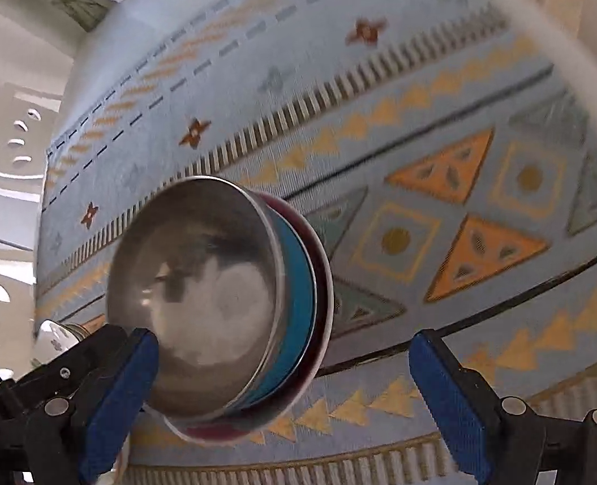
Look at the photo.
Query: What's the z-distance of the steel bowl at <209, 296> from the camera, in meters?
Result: Close to 0.178 meters.
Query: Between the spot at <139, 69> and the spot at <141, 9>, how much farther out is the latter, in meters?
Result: About 0.116 meters.
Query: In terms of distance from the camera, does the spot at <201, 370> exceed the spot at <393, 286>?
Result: No
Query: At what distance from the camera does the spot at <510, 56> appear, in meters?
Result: Looks like 0.205 meters.
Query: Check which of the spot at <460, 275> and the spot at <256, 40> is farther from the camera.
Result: The spot at <256, 40>.
